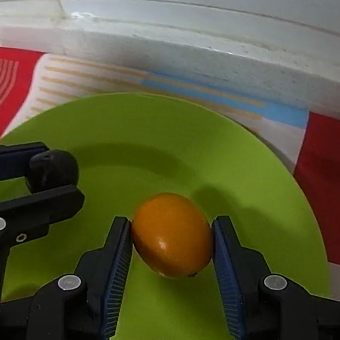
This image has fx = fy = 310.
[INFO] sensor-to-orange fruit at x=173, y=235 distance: 10 cm
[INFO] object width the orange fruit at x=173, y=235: 3 cm
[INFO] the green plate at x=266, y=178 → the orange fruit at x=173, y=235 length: 6 cm
